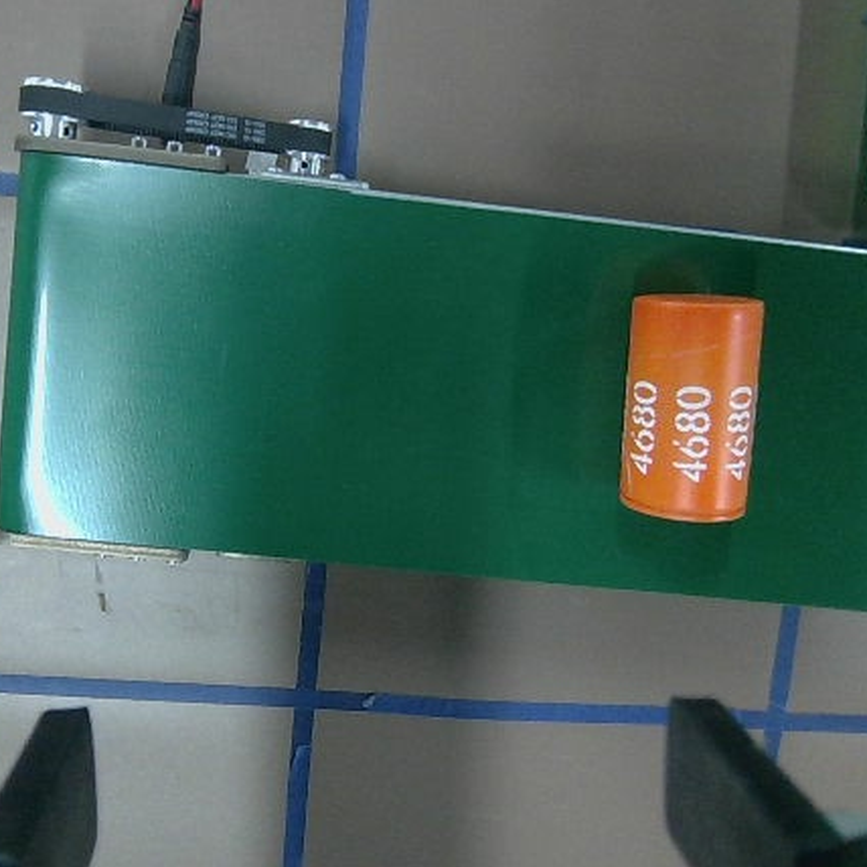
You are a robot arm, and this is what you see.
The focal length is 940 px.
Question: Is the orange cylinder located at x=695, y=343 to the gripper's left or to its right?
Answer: right

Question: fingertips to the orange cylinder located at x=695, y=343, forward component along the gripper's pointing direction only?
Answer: approximately 18.3 cm

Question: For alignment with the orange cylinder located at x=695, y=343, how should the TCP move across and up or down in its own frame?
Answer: 12.8 cm to the right, 5.3 cm up

